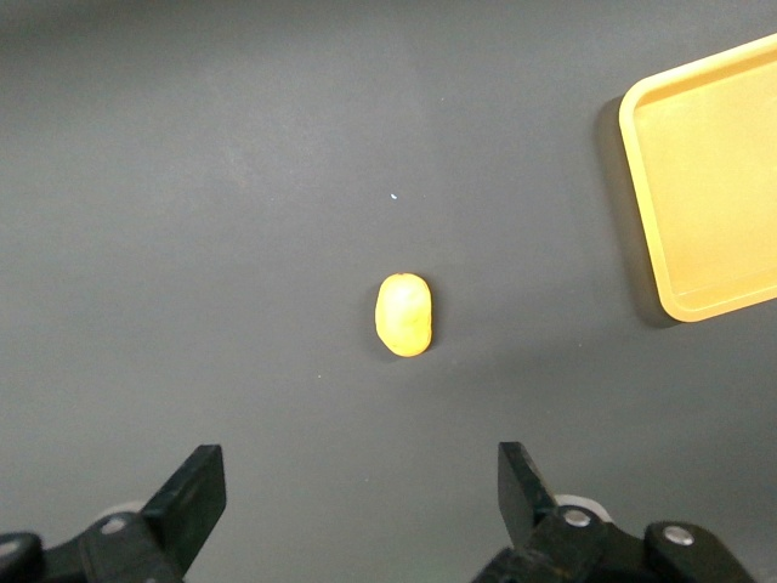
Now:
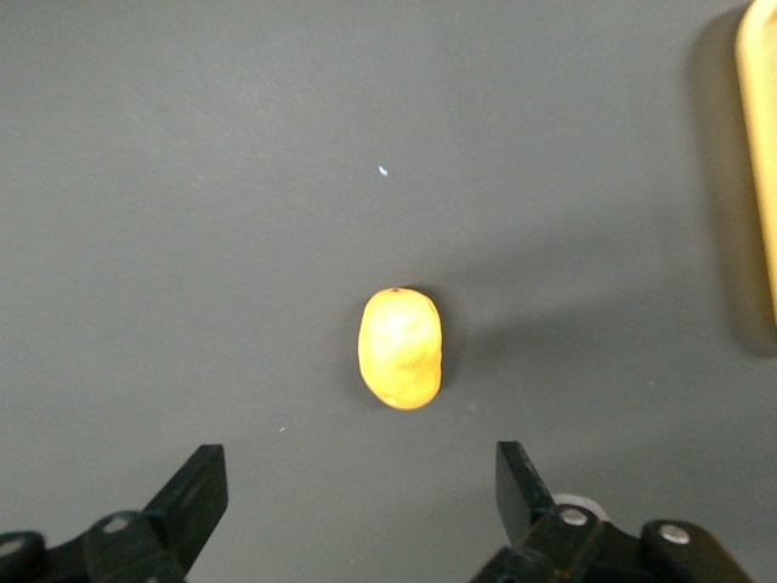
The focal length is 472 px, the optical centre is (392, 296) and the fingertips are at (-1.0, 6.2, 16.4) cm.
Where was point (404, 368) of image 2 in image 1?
[407, 325]
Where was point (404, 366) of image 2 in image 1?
[407, 323]
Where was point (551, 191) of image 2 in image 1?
[507, 212]
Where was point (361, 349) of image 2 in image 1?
[377, 313]
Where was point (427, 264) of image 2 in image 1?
[424, 258]
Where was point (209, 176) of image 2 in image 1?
[277, 198]
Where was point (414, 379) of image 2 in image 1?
[413, 333]
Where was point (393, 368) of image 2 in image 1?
[399, 325]
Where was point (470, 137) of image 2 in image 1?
[451, 176]
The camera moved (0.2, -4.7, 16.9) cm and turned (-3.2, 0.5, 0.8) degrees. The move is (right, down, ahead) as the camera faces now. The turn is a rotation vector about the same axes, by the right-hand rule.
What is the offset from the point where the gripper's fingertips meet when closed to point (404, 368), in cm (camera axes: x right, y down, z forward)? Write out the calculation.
Match in image 1: (407, 325)
Lens distortion: small
With the camera's turn undone = (407, 325) rotated by (3.2, -0.5, -0.8) degrees = (403, 298)
Disparity in y = 298 - 368 = -70 px
Pixels from centre = 298 - 296 = 2 px
Depth = (focal length · move down - pixels from centre · move ahead) / disparity = (472 · (-4.7) - 2 · 16.9) / (-70) = (-2218.4 - 33.8) / (-70) = -2252.2 / (-70) = 32.2 cm
Right of the camera = (x - centre x) · depth / focal length = (404 - 392) · 32.2 / 472 = 0.8 cm
Down from the camera = (y - centre y) · depth / focal length = (368 - 296) · 32.2 / 472 = 4.9 cm
Offset = (right, down, depth) - fingertips = (0.8, 4.9, 32.2) - (-1.0, 6.2, 16.4) = (1.8, -1.3, 15.8) cm
Between the fingers? no
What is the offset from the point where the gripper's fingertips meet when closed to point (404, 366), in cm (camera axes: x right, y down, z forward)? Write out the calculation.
Match in image 1: (407, 323)
Lens distortion: small
With the camera's turn undone = (407, 323) rotated by (3.2, -0.5, -0.8) degrees = (403, 296)
Disparity in y = 296 - 366 = -70 px
Pixels from centre = 296 - 296 = 0 px
Depth = (focal length · move down - pixels from centre · move ahead) / disparity = (472 · (-4.7) - 0 · 16.9) / (-70) = (-2218.4 - 0) / (-70) = -2218.4 / (-70) = 31.7 cm
Right of the camera = (x - centre x) · depth / focal length = (404 - 392) · 31.7 / 472 = 0.8 cm
Down from the camera = (y - centre y) · depth / focal length = (366 - 296) · 31.7 / 472 = 4.7 cm
Offset = (right, down, depth) - fingertips = (0.8, 4.7, 31.7) - (-1.0, 6.2, 16.4) = (1.8, -1.5, 15.3) cm
Between the fingers? no
